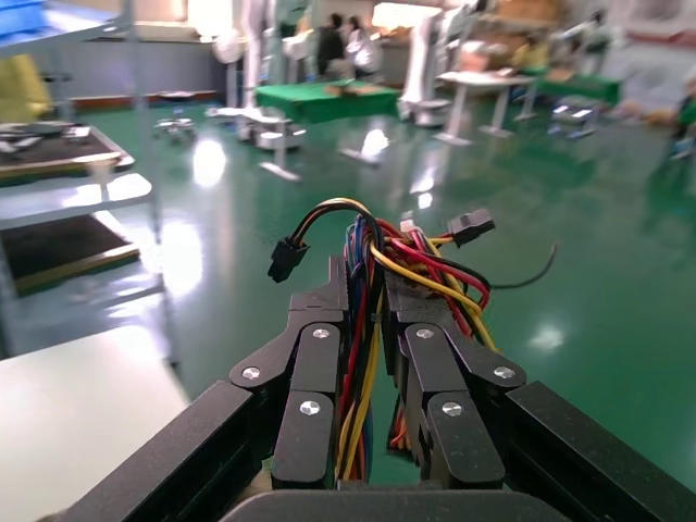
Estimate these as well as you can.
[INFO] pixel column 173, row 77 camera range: 617 centimetres.
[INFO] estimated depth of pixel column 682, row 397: 219 centimetres.
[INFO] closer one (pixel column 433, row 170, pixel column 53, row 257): Pixel column 53, row 257.
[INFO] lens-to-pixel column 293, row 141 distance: 509 centimetres.
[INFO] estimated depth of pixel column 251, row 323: 228 centimetres.
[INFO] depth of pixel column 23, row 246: 178 centimetres.
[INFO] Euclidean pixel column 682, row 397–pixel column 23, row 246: 289 centimetres.
